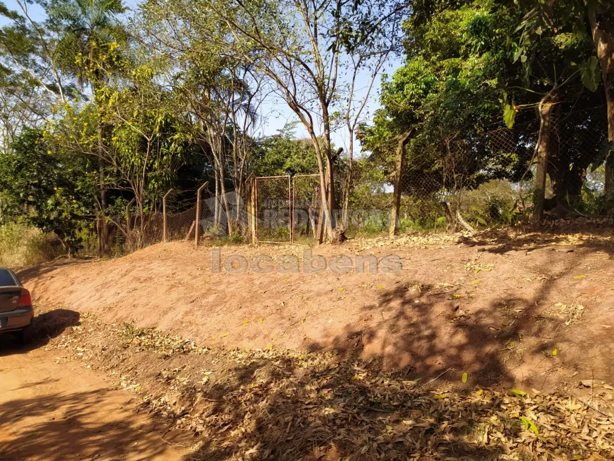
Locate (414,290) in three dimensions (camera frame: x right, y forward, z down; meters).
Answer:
(1.28, 5.03, 0.71)

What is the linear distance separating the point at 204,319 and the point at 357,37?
4805mm

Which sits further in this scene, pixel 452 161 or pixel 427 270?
pixel 452 161

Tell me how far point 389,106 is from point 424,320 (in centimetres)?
746

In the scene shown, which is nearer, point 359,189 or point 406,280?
point 406,280

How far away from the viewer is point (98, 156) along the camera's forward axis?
42.5 ft

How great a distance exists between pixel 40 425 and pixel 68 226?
1127cm

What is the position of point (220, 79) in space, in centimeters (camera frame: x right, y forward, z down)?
(-233, 1140, -408)

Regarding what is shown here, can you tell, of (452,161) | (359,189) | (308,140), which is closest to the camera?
(452,161)

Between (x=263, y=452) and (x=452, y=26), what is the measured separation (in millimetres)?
10098

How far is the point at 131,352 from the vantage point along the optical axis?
5736 mm

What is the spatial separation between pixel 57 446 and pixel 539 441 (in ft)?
12.5

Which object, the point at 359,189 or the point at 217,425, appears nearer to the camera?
the point at 217,425

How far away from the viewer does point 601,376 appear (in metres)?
3.23

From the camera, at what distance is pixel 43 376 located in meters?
5.43

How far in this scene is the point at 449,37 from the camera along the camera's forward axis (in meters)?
10.0

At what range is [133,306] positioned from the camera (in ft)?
24.2

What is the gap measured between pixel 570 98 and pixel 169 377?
24.5 ft

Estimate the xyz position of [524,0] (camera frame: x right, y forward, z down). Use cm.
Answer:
(242, 469, -255)

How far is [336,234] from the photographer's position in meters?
8.08

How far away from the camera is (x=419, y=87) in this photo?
9954 millimetres

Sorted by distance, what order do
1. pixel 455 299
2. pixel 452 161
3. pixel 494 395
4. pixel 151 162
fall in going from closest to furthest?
pixel 494 395 < pixel 455 299 < pixel 452 161 < pixel 151 162

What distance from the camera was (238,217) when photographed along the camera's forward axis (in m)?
11.4
